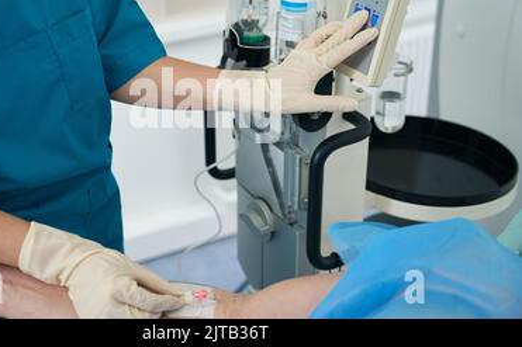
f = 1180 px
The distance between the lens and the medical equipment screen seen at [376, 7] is 1.6 m.
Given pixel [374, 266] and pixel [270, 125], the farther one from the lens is pixel [270, 125].
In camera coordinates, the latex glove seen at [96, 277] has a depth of 1.4 m.
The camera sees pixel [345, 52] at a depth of 1.6 m.
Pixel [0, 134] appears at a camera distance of 1.5 m.
